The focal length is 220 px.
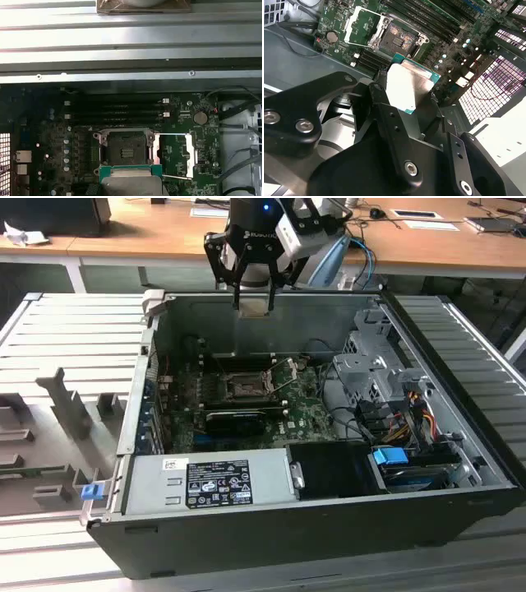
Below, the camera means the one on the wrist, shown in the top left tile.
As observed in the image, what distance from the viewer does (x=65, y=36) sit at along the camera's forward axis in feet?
1.226

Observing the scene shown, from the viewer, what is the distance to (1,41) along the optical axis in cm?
36.6

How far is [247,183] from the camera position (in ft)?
1.150

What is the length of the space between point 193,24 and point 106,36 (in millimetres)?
148

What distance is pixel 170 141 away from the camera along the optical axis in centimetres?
34.3

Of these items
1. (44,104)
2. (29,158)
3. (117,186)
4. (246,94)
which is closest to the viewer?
(117,186)

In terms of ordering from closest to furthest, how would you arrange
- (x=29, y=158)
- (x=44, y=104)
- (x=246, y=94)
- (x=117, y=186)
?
(x=117, y=186)
(x=29, y=158)
(x=44, y=104)
(x=246, y=94)

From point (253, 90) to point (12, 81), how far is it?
0.332 m

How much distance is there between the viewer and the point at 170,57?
368mm

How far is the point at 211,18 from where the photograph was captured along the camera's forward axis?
38.4 cm

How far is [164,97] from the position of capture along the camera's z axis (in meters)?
0.347

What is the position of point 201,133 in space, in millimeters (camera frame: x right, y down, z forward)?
(107, 54, 346)

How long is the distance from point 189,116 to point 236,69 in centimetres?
15.3

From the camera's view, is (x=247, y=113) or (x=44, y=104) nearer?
(x=44, y=104)

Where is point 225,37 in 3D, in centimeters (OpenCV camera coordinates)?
(15.4, -10.0, 37.7)

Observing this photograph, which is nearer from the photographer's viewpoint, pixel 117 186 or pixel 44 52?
pixel 117 186

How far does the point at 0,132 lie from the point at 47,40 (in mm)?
172

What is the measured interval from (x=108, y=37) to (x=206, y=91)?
0.181 m

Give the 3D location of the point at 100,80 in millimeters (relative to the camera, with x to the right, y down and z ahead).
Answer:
(-28, -16, 201)

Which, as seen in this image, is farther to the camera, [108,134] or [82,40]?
[82,40]

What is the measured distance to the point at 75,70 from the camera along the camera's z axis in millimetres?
201

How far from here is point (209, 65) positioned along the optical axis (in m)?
0.204

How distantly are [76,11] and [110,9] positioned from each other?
0.058 meters
